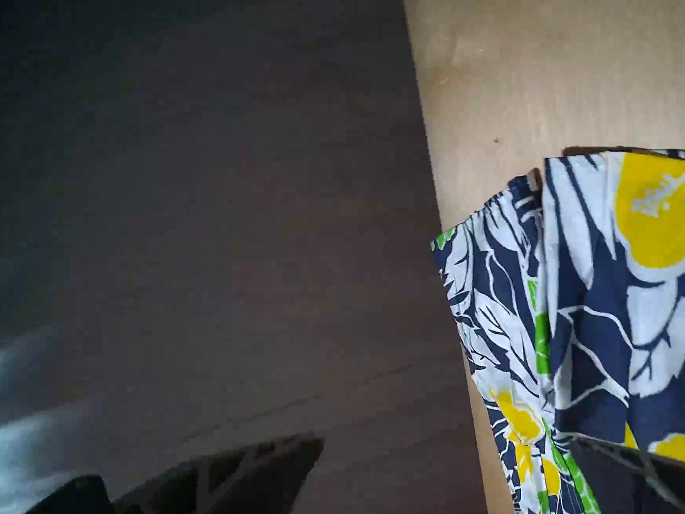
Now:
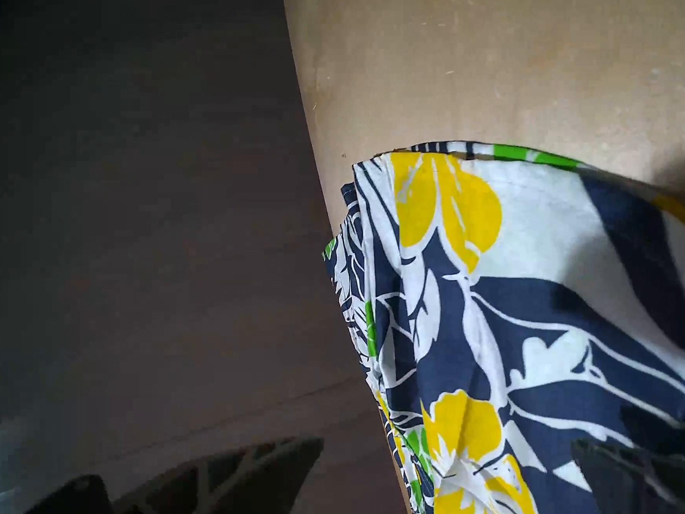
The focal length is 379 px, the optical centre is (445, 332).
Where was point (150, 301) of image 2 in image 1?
[221, 283]
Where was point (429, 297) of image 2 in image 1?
[676, 328]
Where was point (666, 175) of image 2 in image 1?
out of view
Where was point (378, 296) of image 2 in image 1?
[561, 309]
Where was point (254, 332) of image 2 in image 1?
[325, 314]
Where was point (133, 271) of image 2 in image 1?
[203, 253]
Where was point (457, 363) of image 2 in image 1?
out of view
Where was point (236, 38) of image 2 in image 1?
[308, 6]
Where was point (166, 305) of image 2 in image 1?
[237, 287]
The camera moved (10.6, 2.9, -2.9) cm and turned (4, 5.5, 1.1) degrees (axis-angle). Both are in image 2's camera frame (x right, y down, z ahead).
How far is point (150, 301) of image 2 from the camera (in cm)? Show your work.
In image 1: (221, 283)
Lens distortion: too large to triangulate
Depth: about 90.9 cm
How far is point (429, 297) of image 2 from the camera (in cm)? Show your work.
In image 1: (676, 328)
Lens distortion: too large to triangulate
Depth: about 21.7 cm
